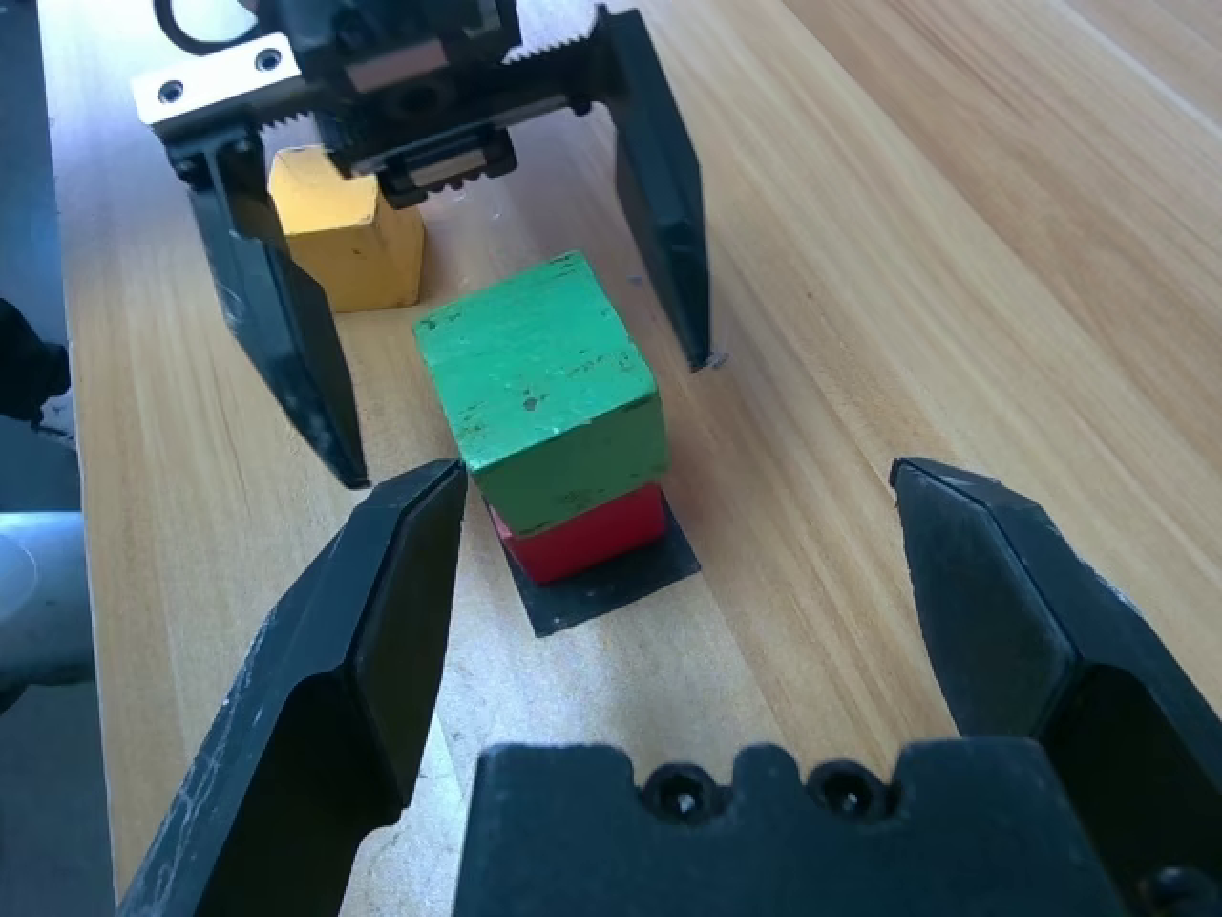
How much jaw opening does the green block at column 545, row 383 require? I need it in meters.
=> Maybe 0.042 meters.
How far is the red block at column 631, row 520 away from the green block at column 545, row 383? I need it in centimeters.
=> The distance is about 6.3 centimeters.
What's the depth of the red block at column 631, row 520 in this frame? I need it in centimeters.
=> The camera is 20.8 centimeters from the red block at column 631, row 520.
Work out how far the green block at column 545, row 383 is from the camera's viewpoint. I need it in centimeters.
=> About 15.8 centimeters.
